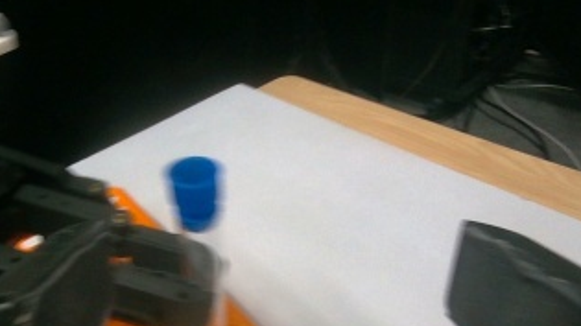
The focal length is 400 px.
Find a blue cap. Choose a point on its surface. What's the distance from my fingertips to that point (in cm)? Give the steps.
Where the fingertips would meet: at (270, 242), depth ≈ 11.2 cm
Blue cap: at (194, 170), depth ≈ 11.9 cm
Forward = object depth - fingertip depth = 11.9 - 11.2 = 0.7 cm
Right of the fingertips ≈ -2.2 cm
Down from the fingertips ≈ -2.1 cm
Straight-line distance = √(forward² + right² + down²) = √(0.7² + (-2.2)² + (-2.1)²) = 3.1 cm
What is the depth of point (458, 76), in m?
1.444
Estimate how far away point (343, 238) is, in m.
0.344
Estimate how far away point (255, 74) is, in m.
1.447
